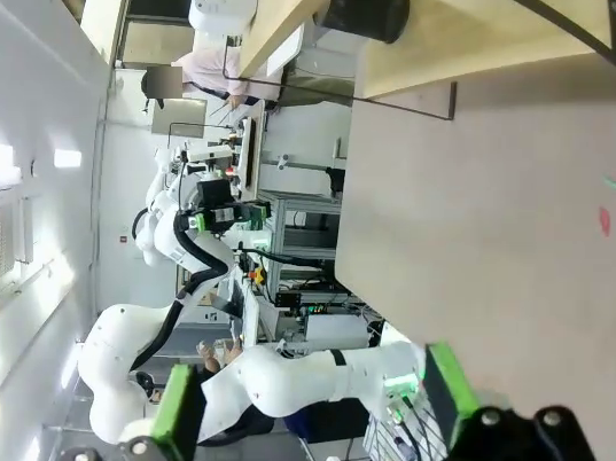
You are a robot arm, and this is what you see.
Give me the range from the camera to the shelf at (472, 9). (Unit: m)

0.330 m.

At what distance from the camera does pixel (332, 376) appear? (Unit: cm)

83.3 cm.

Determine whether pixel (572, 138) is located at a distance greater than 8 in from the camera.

Yes.

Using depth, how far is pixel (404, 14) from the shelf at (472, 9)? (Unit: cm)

13.0 cm.

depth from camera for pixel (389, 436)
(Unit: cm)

95.0 cm.

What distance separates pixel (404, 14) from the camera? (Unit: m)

0.443 m.

